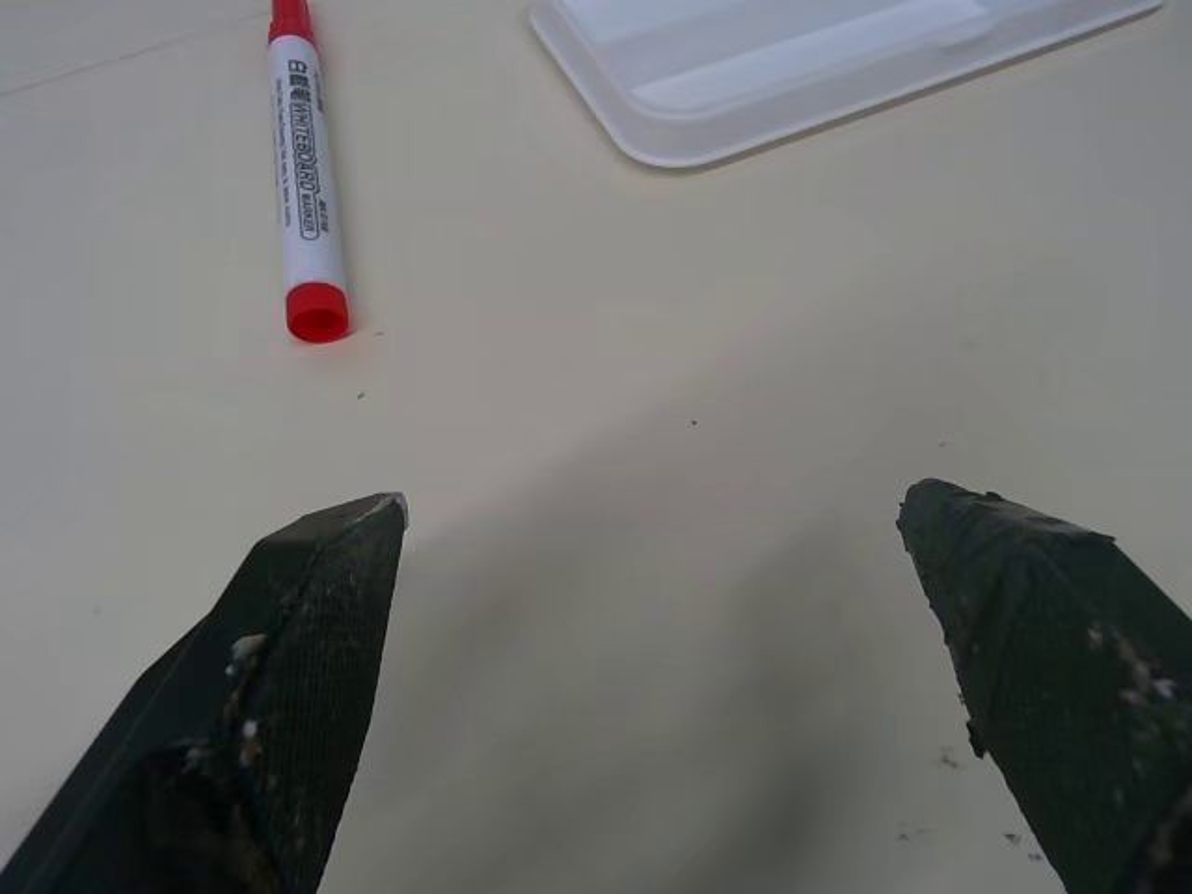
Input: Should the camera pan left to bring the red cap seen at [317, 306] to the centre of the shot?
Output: yes
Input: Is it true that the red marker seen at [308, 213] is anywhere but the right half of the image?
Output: yes
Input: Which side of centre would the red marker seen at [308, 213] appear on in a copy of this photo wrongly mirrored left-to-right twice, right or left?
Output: left
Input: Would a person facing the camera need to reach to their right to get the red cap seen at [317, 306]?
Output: yes
